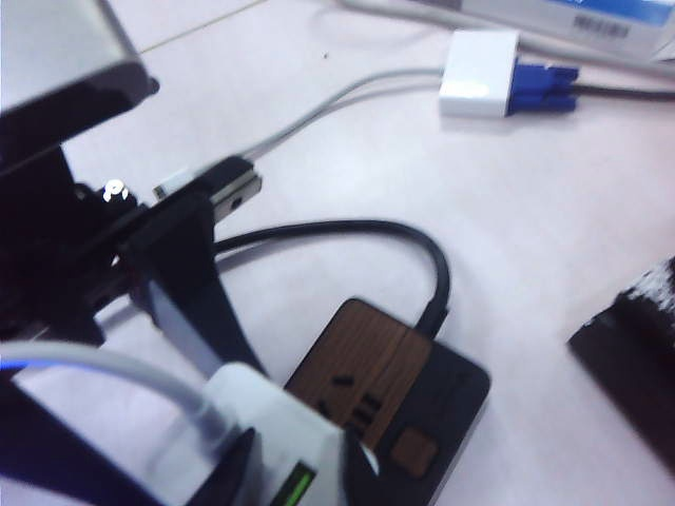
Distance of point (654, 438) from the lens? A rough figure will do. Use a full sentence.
The distance between the lens and point (654, 438) is 19 cm.
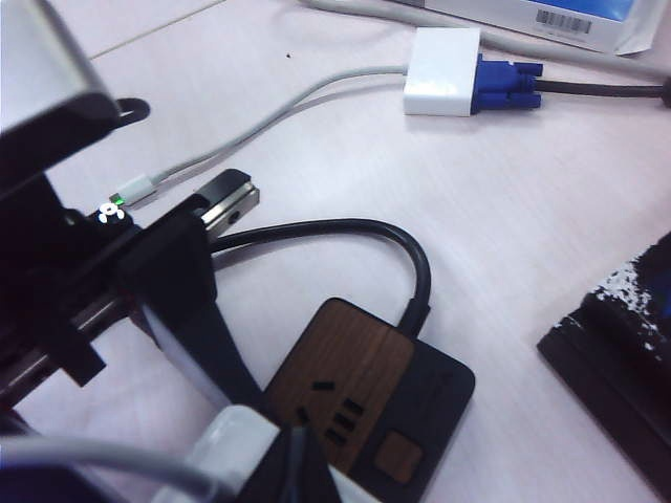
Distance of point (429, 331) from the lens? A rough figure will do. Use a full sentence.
The distance between the lens and point (429, 331) is 23 cm.
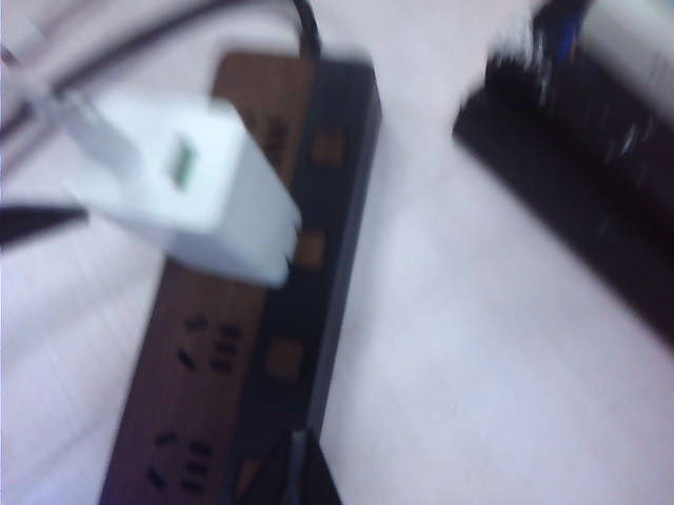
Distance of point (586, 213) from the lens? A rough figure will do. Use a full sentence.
The distance between the lens and point (586, 213) is 18 cm.
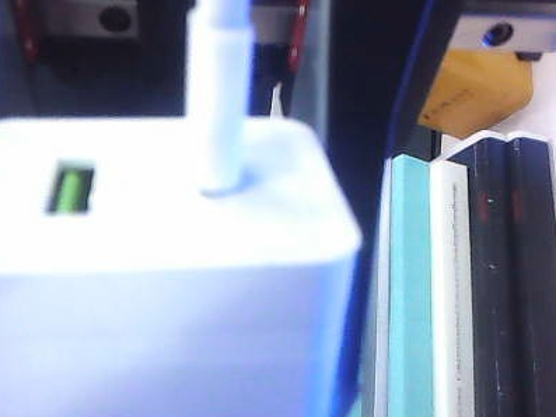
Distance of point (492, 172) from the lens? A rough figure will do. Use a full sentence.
The distance between the lens and point (492, 172) is 47 cm.
